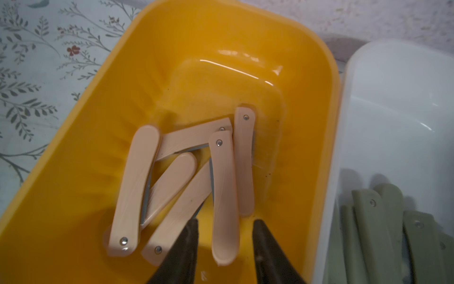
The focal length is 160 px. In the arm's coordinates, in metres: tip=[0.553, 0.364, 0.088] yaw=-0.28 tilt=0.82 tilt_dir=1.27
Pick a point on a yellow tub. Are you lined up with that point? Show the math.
Yellow tub: pixel (202, 57)
Where the gripper would land if lowered vertically: (225, 224)
Offset right in the image ≈ -0.027 m
Offset up in the image ≈ 0.164 m
Image right, in the arm's axes = (cos(yaw), sin(yaw)) = (cos(-0.28), sin(-0.28)) = (0.961, -0.276)
Image up, in the arm's axes = (-sin(yaw), cos(yaw)) = (0.276, 0.961)
Move = offset right · image right + offset up · image up = -0.027 · (0.961, -0.276) + 0.164 · (0.276, 0.961) = (0.019, 0.165) m
Goal = tip + move = (0.553, 0.364) + (0.019, 0.165) = (0.572, 0.529) m
Distance to move = √(0.019² + 0.165²) = 0.166 m
Lined up (within 0.02 m)? 0.166 ≥ 0.02, so no
